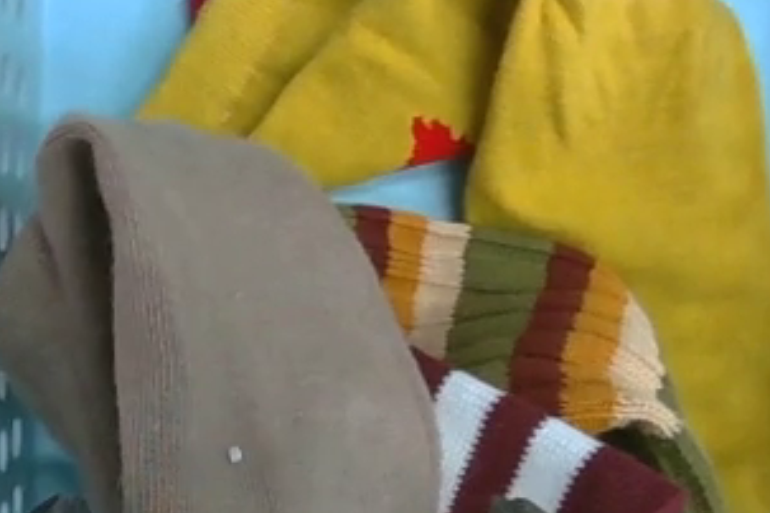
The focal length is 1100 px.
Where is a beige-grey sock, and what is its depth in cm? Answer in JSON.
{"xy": [186, 326], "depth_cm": 15.9}
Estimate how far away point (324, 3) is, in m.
0.241
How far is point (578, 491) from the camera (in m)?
0.192
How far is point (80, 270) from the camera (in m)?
0.170
